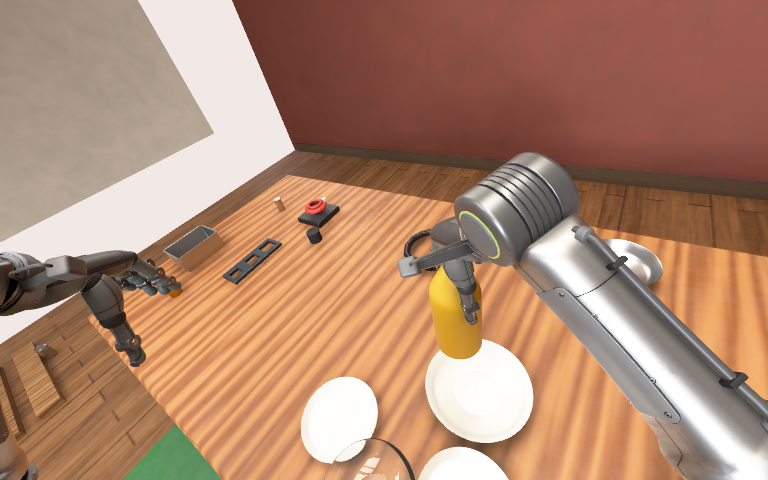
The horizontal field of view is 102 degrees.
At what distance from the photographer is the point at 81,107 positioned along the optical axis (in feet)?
15.211

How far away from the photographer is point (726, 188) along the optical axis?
2.111 metres

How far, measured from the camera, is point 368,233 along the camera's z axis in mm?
1219

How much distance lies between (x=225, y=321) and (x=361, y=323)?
475 mm

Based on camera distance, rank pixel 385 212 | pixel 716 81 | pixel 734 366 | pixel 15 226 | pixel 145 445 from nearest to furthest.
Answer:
pixel 734 366 → pixel 385 212 → pixel 145 445 → pixel 716 81 → pixel 15 226

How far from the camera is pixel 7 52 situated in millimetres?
3982

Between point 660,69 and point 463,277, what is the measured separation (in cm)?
250.4

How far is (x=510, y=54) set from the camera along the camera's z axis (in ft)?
7.617

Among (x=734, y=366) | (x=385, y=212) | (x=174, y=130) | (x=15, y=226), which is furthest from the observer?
(x=174, y=130)

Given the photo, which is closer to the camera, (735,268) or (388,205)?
(735,268)

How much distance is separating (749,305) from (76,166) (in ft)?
22.868

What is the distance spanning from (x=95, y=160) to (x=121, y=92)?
3.826 ft

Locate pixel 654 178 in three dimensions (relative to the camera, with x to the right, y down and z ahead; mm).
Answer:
(2014, -458, 2303)

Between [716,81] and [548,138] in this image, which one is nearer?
[716,81]

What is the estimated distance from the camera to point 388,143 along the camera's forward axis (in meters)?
3.516

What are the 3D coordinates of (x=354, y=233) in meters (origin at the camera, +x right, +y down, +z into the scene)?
(-0.118, -0.026, 1.238)

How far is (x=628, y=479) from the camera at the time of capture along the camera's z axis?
0.536m

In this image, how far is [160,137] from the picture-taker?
5526 mm

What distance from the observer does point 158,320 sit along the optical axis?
1.096 metres

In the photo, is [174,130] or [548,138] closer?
[548,138]

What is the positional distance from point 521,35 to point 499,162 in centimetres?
101.2

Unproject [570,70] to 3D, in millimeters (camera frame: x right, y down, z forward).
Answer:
(1317, -1197, 2185)

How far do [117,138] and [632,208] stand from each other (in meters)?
6.912
